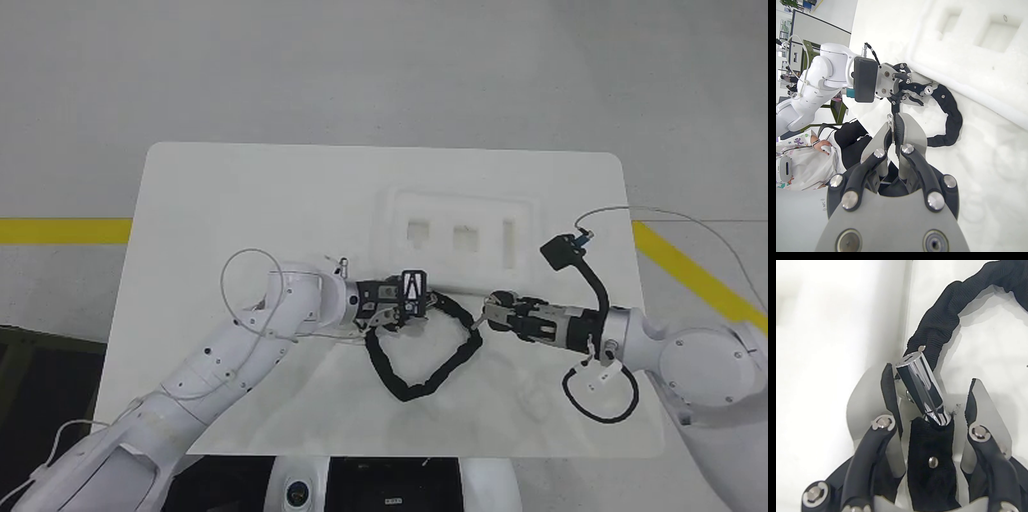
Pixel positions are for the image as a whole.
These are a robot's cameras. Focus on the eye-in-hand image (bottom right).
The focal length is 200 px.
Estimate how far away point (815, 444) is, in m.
0.118
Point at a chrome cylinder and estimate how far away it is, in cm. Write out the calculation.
Location: (920, 390)
Opposite edges: (909, 354), (934, 422)
Size in the image = sqrt((934 - 909)^2 + (422 - 354)^2) = 72 px
Real size: about 4.5 cm
Depth = focal length * real size / size in the image = 200 * 4.5 / 72 = 12.5 cm
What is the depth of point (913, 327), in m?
0.171
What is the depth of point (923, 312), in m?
0.173
